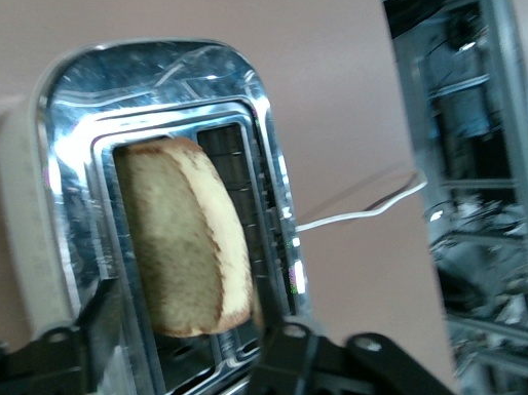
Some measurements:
Query: Length of the brown bread slice located at (185, 243) (longest side)?
A: 10.0 centimetres B: 4.8 centimetres
Result: A
